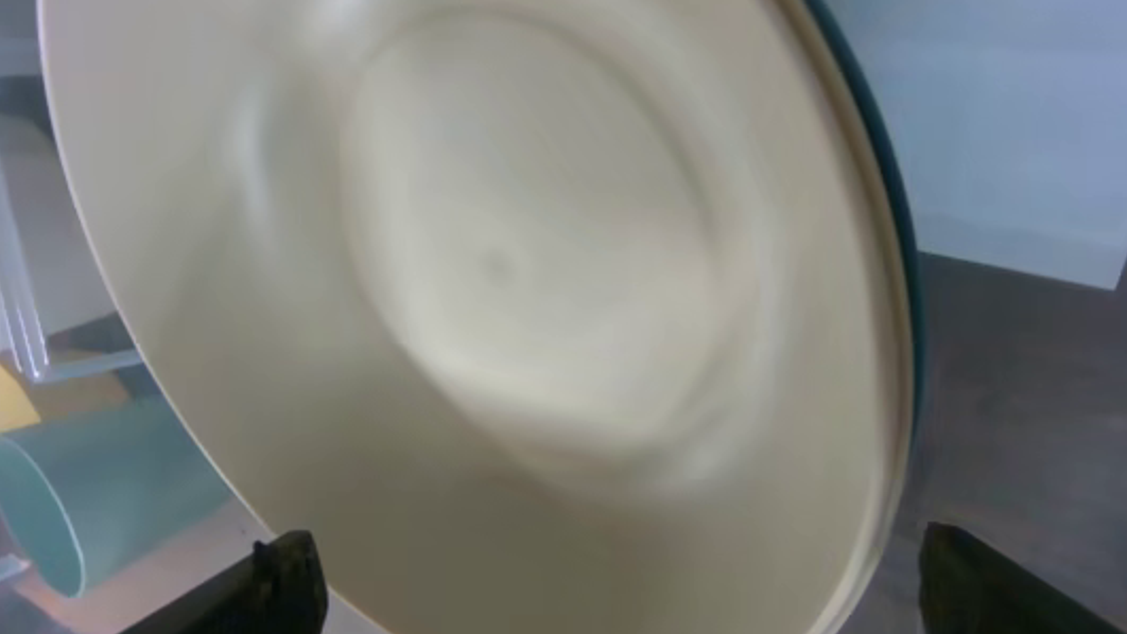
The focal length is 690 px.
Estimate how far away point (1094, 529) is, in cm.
15.2
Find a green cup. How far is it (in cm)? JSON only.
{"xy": [105, 480], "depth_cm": 26.8}
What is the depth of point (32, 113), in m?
0.173
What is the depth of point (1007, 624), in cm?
7.1
